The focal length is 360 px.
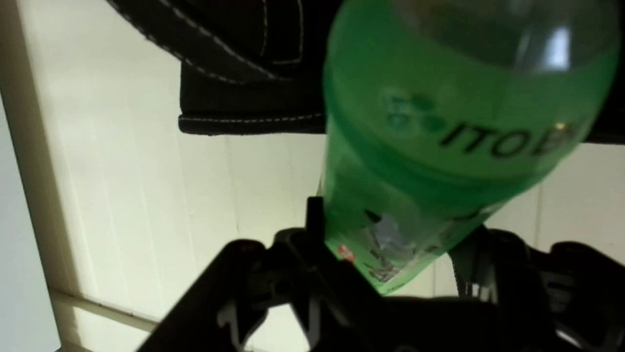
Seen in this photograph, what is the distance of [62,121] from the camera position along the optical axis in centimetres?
55.5

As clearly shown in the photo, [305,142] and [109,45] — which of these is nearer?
[305,142]

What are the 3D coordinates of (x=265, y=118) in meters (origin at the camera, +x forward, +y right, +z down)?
(0.195, -0.027, -0.032)

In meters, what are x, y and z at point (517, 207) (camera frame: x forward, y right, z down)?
(0.322, 0.181, 0.027)

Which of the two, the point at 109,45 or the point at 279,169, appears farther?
the point at 109,45

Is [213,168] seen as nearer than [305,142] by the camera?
No

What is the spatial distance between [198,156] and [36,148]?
0.33m

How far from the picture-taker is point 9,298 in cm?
57.6

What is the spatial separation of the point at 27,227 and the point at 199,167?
35.8 cm

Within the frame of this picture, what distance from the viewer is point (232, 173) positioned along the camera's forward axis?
459 mm

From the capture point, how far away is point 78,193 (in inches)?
23.17

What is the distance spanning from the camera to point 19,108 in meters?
0.58

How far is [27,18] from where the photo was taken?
0.52 metres

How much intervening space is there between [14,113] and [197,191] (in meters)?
0.37

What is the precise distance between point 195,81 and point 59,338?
2.439 ft

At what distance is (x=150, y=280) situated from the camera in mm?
581

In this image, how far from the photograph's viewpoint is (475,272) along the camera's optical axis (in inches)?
5.19

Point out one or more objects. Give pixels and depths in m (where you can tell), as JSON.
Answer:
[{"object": "bag", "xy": [249, 102], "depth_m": 0.197}, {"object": "green bottle", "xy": [463, 98]}]
